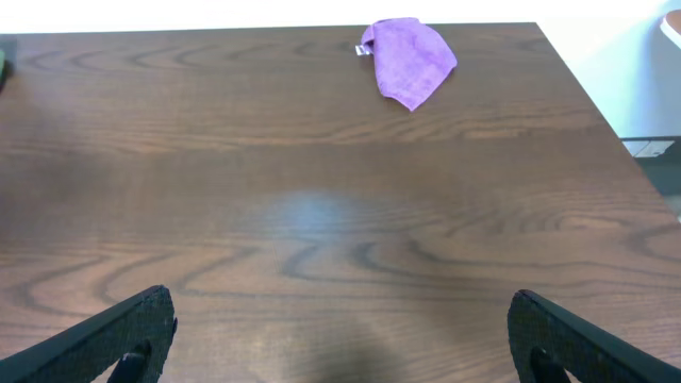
depth of the spot at <62, 52>:
27.4 inches.
point-to-point distance the spot at <187, 142>–the spot at <62, 52>:
15.6 inches.
nearer of the spot at <486, 133> and the spot at <208, 235>:
The spot at <208, 235>.
depth at the spot at <321, 33>:
29.3 inches.
depth order the spot at <396, 77> vs the spot at <490, 262> - farther:
The spot at <396, 77>.
